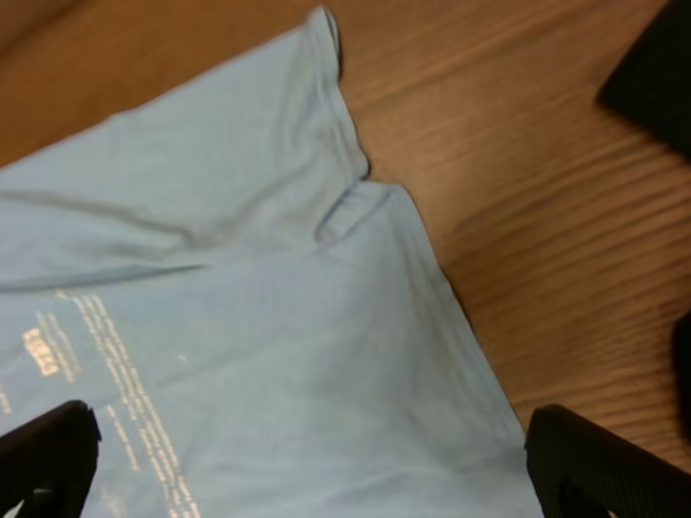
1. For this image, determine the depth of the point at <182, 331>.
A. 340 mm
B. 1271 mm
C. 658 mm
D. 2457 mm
A
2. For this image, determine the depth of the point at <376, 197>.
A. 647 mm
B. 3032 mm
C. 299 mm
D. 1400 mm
C
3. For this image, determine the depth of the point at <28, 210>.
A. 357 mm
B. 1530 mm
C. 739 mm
A
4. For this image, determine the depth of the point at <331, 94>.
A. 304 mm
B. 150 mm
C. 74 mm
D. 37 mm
A
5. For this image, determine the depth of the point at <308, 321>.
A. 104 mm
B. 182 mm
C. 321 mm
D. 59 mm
C
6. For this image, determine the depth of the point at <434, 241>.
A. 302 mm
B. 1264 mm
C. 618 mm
A
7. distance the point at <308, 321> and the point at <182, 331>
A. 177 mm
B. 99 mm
B
